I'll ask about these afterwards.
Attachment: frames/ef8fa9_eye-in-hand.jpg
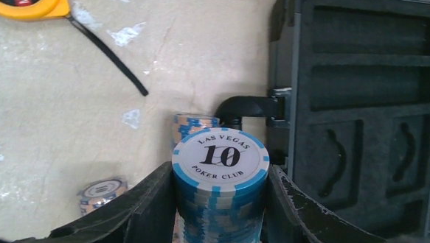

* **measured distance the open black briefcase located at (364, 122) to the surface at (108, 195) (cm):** 24
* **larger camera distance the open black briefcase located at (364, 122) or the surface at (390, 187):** surface at (390, 187)
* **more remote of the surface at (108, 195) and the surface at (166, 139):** surface at (166, 139)
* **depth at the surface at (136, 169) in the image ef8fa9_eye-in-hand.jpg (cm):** 29
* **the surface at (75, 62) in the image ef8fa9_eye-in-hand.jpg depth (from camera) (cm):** 26
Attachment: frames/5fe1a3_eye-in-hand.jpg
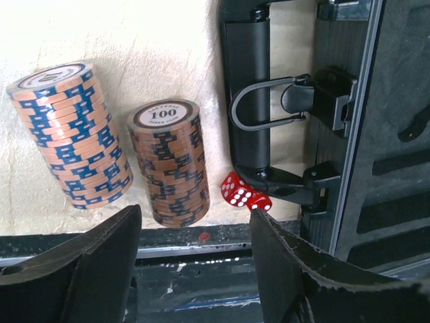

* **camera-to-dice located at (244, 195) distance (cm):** 21
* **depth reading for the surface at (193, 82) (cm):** 17
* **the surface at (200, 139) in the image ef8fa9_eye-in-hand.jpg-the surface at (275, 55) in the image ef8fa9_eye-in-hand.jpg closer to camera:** surface at (200, 139) in the image ef8fa9_eye-in-hand.jpg
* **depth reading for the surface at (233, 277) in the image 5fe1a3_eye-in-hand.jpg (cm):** 28
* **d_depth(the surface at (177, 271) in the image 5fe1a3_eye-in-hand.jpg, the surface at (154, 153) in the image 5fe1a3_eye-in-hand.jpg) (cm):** 11
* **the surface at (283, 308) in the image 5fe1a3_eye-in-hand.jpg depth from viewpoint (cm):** 8
